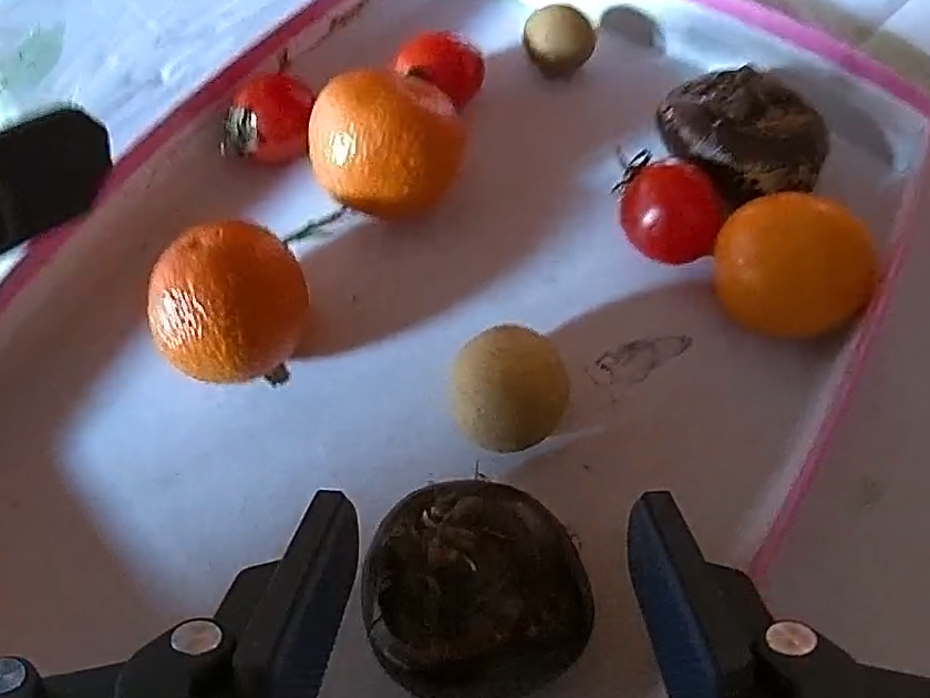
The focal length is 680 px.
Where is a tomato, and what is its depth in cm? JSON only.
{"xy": [669, 211], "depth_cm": 15.6}
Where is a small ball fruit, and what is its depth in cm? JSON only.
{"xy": [508, 386], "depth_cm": 13.7}
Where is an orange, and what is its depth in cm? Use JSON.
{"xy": [796, 264], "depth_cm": 13.9}
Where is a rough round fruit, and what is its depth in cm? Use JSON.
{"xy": [477, 592], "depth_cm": 11.3}
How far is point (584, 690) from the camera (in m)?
0.127
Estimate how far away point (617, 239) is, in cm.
17.8
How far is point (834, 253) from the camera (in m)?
0.138
